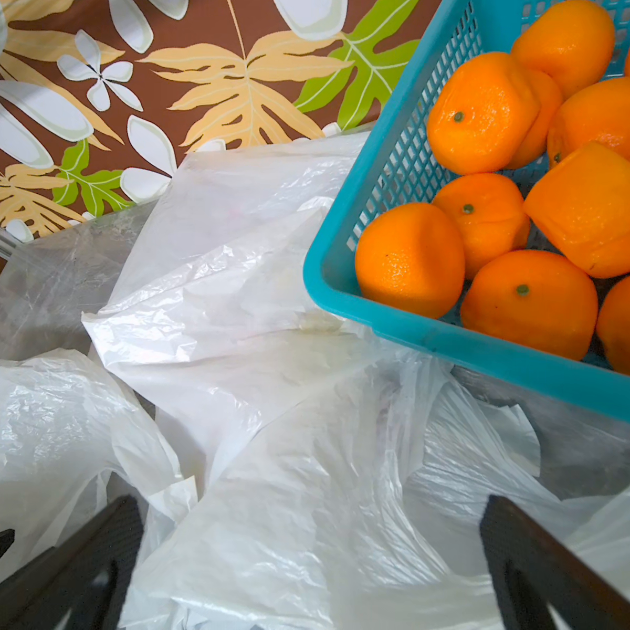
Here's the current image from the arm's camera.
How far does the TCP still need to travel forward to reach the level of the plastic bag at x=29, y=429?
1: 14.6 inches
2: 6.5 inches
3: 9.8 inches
2: 6.5 inches
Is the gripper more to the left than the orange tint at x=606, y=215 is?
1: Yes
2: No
1: Yes
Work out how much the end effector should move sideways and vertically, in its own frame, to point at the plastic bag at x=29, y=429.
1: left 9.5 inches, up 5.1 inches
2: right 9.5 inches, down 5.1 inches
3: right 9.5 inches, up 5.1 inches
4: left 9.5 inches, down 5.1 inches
4: left 9.5 inches, down 5.1 inches
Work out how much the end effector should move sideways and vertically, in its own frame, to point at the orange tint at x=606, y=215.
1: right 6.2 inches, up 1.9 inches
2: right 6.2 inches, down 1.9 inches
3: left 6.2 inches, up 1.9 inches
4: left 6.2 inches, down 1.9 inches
1: right 6.2 inches, up 1.9 inches
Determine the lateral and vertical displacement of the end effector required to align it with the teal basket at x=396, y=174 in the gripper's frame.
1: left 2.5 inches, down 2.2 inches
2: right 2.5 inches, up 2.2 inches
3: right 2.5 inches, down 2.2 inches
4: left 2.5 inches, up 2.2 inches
2: right 2.5 inches, up 2.2 inches
